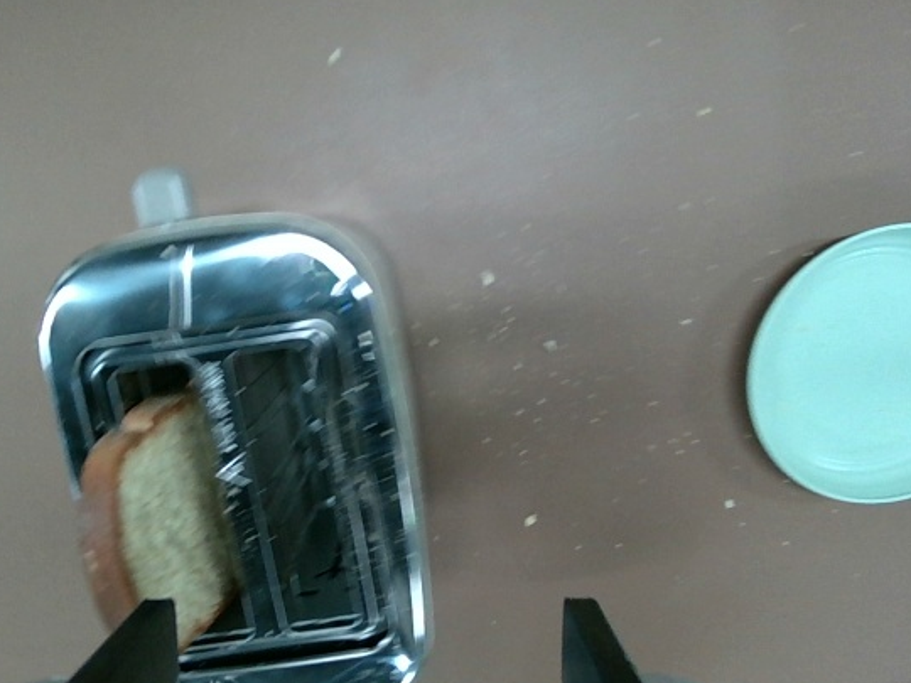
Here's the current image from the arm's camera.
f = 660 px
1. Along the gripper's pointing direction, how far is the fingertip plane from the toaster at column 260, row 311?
11.7 centimetres
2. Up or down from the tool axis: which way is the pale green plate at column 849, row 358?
Up
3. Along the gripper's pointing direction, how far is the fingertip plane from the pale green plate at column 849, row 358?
30.4 centimetres
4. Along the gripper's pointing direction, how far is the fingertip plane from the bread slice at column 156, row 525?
10.8 centimetres
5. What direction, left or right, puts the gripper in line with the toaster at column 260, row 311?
Left
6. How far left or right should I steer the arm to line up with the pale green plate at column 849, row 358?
Right 32.1 centimetres
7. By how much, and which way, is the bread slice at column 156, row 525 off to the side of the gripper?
Left 9.8 centimetres
